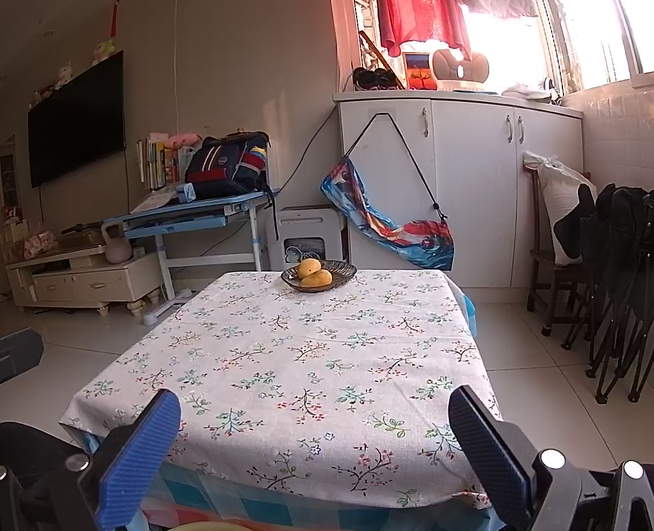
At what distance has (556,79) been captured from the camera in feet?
4.408

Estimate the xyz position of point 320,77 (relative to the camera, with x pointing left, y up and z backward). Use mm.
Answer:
(26, 985, -1525)

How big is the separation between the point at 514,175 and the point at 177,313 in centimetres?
145.2

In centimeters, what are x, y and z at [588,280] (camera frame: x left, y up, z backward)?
(-102.1, -2.6, -99.5)

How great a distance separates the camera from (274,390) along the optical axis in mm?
338

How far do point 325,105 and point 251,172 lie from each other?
0.584 m

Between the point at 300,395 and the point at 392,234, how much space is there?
1.161 metres

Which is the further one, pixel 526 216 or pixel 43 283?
pixel 43 283

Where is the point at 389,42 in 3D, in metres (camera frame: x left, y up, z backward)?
(-0.280, 0.988, -1.195)

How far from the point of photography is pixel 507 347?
3.670 ft

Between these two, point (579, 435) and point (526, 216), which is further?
point (526, 216)

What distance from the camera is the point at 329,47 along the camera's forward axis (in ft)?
4.816

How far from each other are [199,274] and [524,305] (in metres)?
1.829

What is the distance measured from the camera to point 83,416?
0.299 metres

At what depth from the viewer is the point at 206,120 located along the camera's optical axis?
5.452ft

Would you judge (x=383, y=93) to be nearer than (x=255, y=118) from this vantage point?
Yes

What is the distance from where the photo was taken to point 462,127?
129.0cm

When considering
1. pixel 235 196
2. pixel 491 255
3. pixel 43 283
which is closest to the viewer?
pixel 235 196

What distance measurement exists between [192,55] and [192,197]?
1.010 meters

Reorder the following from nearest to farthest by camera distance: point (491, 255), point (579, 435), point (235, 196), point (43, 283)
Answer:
point (579, 435) < point (235, 196) < point (491, 255) < point (43, 283)

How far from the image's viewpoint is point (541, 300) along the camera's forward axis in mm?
1296

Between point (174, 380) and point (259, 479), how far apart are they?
0.173 metres

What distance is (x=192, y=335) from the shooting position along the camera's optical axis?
0.479m
